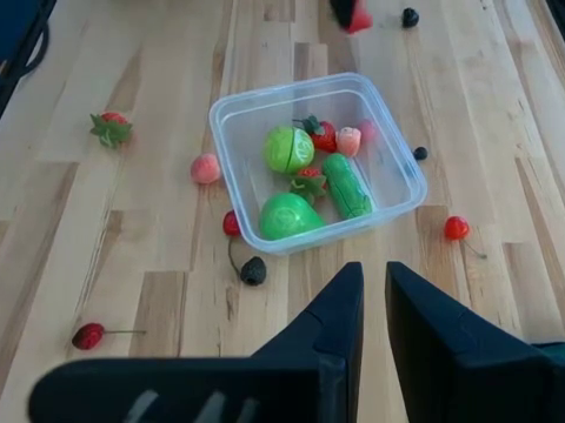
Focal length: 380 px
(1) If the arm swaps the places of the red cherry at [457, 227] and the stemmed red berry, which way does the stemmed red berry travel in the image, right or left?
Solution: right
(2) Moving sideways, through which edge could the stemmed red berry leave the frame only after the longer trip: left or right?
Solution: right
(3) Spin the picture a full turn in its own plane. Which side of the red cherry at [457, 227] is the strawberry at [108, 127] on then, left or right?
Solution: left
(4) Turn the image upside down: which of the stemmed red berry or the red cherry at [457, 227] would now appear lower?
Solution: the red cherry
